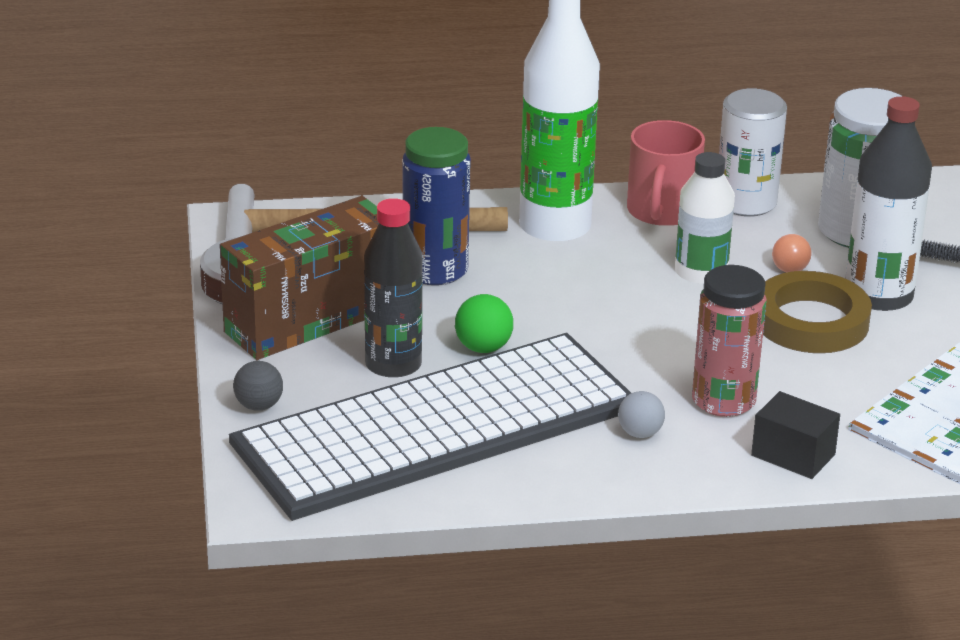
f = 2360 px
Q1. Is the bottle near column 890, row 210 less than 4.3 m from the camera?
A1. yes

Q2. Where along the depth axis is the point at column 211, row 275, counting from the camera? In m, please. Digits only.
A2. 2.32

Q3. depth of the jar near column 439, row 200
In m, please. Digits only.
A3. 2.31

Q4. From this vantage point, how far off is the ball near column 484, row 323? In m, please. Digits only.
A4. 2.23

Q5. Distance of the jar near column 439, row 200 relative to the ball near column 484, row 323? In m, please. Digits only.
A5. 0.15

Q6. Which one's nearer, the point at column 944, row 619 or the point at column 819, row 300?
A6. point at column 819, row 300

